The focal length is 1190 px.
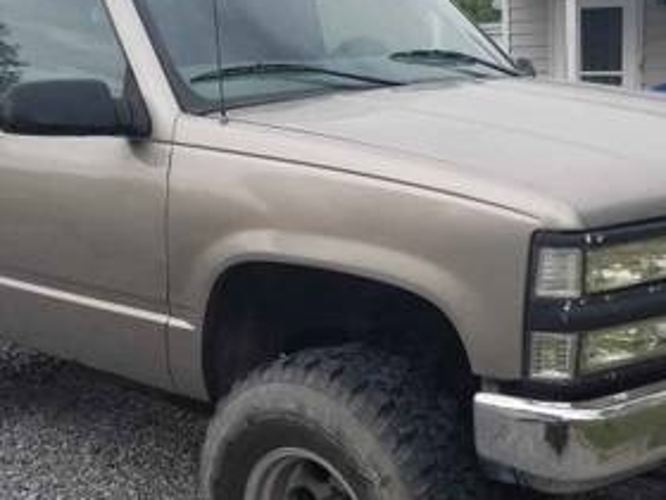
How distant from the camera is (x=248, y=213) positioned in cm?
306

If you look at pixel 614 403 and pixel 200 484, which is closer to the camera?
pixel 614 403

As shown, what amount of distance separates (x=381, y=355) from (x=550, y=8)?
42.5 feet

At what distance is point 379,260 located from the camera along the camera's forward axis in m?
2.76

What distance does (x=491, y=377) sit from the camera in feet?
8.60

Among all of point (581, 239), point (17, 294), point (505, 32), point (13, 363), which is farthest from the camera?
point (505, 32)

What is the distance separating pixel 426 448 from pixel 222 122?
106cm

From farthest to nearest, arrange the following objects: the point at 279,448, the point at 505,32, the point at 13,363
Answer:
the point at 505,32 > the point at 13,363 > the point at 279,448

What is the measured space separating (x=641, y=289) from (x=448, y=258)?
43 centimetres

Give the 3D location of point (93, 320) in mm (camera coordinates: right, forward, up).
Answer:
(-723, 3633, -214)

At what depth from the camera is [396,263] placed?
2.73m

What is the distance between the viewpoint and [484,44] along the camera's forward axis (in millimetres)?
4446

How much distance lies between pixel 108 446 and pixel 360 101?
7.15 feet

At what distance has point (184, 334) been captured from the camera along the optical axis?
3.32 m

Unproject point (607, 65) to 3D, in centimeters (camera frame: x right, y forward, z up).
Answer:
(342, 1484, 229)

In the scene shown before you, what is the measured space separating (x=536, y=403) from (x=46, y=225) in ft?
5.83

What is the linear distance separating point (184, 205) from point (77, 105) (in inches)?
15.3

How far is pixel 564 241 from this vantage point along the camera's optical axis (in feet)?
8.23

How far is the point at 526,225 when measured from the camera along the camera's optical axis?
2531mm

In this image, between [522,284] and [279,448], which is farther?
[279,448]

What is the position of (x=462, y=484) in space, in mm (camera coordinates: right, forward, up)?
(303, 2762, -548)

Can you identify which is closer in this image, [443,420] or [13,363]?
[443,420]

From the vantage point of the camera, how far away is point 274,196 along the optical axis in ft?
9.84
